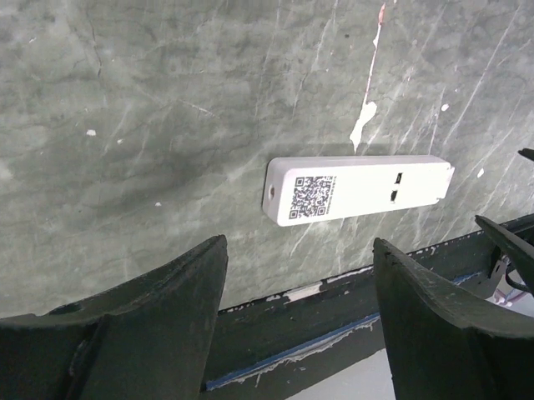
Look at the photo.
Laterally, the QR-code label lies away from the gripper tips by 0.5 cm to the right.
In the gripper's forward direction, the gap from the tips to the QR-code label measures 5.3 cm.
